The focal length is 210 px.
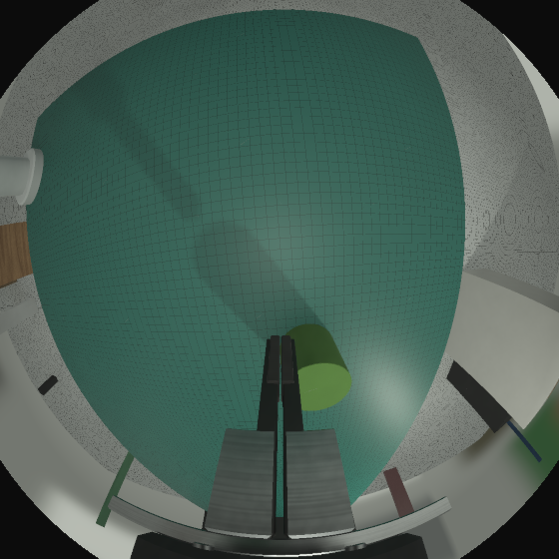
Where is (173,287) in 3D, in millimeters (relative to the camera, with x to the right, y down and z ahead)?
(-98, 8, 173)

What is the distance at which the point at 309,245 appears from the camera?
16.6 cm

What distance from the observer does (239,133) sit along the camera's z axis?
0.456 ft

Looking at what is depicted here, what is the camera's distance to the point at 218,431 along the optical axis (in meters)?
0.231

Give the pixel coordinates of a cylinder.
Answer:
(318, 367)

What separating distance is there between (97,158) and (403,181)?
1.026 feet

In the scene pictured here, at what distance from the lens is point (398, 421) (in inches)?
9.55

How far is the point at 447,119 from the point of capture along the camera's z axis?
0.128m

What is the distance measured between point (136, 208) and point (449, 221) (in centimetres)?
31.3

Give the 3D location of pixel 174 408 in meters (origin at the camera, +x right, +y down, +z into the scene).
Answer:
(-0.143, 0.176, 0.218)

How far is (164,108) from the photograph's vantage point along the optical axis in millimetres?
126

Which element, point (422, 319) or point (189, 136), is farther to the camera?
point (422, 319)

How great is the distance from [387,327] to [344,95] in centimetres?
23.2

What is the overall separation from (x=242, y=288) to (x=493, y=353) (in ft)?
4.536

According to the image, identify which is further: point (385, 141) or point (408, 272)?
point (408, 272)

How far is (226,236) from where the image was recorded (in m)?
0.162

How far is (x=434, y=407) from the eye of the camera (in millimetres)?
1331

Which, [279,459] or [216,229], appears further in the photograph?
[279,459]
